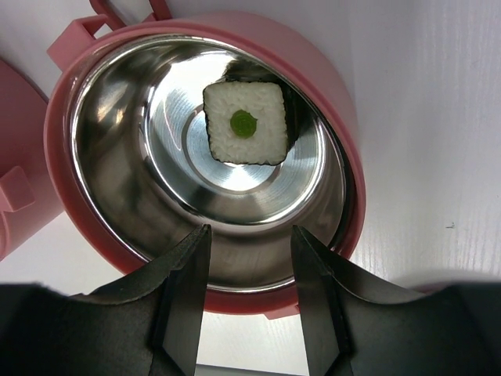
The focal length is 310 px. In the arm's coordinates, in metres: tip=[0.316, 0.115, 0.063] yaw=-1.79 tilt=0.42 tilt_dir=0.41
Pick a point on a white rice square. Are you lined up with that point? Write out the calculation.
White rice square: pixel (260, 98)
Going straight down, the gripper lands at: (270, 182)
Offset right in the picture ≈ -0.001 m
Offset up in the picture ≈ 0.058 m
Picture right, in the arm's axes = (cos(yaw), sin(yaw)) = (cos(-1.79), sin(-1.79)) = (-0.217, -0.976)
Picture up, in the arm's axes = (-sin(yaw), cos(yaw)) = (0.976, -0.217)
Move = offset right × picture right + offset up × picture up = -0.001 × (-0.217, -0.976) + 0.058 × (0.976, -0.217) = (0.057, -0.012) m
New position = tip + move = (0.316, 0.115) + (0.057, -0.012) = (0.373, 0.103) m
Length of the move = √(0.057² + (-0.012)²) = 0.058 m
Lined up (within 0.02 m)? 0.058 ≥ 0.02, so no
